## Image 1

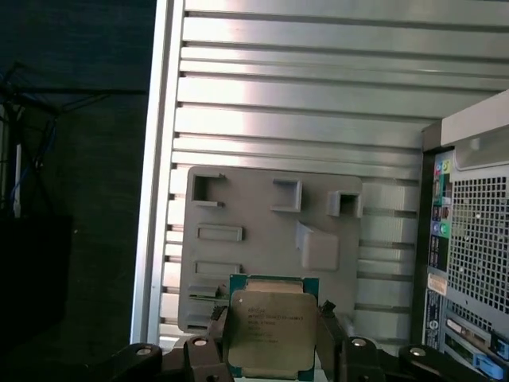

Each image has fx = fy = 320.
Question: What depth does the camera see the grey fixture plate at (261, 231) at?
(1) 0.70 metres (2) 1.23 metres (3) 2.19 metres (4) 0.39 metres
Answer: (4)

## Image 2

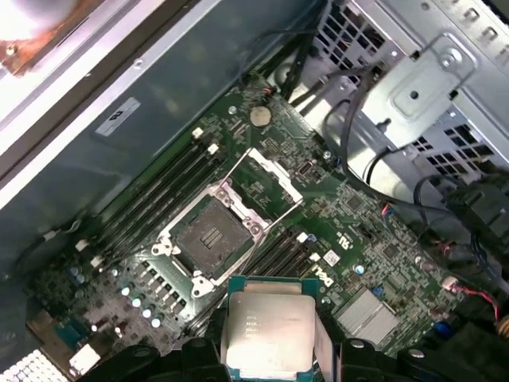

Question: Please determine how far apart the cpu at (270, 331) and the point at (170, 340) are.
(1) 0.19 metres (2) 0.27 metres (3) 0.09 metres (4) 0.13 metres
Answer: (1)

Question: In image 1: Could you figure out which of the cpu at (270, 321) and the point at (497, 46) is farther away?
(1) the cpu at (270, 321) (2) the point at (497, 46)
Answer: (2)

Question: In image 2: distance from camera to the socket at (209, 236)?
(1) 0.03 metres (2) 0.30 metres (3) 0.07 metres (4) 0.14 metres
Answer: (2)

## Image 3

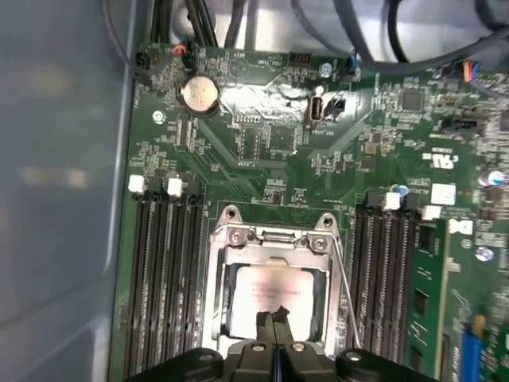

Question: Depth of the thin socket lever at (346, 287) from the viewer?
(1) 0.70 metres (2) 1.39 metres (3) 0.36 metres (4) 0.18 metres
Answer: (4)

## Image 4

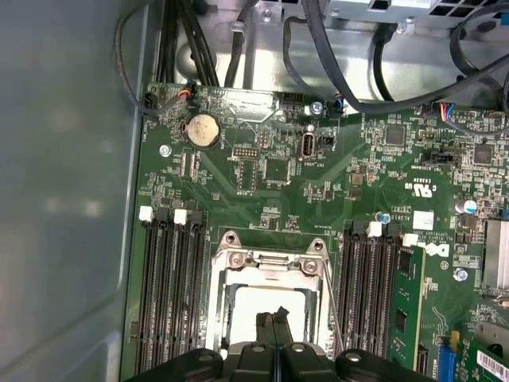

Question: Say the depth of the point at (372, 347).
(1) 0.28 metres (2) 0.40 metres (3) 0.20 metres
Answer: (3)

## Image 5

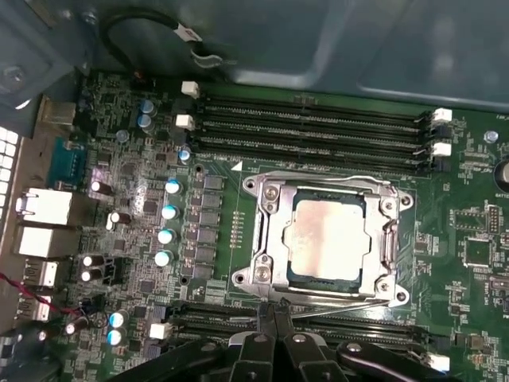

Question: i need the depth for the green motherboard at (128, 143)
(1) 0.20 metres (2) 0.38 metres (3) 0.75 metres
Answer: (1)

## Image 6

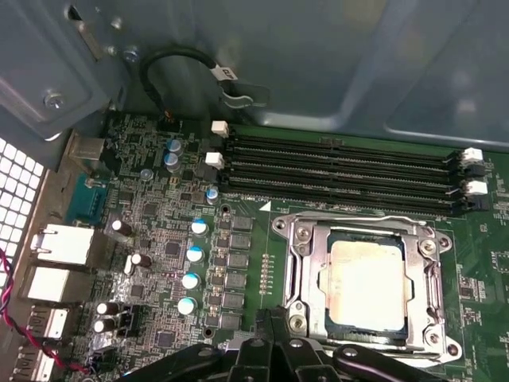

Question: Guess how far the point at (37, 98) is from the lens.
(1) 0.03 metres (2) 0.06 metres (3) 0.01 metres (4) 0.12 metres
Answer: (4)

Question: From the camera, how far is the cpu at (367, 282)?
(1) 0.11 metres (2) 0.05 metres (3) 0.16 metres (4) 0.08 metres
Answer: (3)

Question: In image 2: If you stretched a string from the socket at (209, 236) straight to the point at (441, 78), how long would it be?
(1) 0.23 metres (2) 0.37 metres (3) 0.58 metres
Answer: (1)

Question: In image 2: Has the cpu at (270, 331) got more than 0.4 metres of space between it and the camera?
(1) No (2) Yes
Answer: (1)

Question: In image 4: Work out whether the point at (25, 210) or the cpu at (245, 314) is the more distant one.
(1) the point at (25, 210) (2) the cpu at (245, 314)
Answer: (2)

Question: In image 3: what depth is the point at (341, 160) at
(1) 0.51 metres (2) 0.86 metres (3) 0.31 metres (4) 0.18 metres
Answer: (4)

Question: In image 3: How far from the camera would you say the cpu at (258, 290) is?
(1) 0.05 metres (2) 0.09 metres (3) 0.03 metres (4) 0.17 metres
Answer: (4)

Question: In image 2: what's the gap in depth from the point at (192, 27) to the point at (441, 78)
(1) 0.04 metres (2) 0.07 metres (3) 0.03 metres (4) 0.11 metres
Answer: (2)

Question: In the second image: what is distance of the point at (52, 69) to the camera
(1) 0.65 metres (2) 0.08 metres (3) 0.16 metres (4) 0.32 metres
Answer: (4)

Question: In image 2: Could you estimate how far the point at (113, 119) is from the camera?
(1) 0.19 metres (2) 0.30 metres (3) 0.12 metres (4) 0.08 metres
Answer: (1)

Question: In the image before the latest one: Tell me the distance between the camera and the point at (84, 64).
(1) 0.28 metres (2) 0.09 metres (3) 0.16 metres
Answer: (3)

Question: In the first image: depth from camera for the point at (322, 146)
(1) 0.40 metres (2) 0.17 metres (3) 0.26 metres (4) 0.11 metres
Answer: (1)

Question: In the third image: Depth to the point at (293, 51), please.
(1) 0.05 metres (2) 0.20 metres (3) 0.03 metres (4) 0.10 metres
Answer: (2)

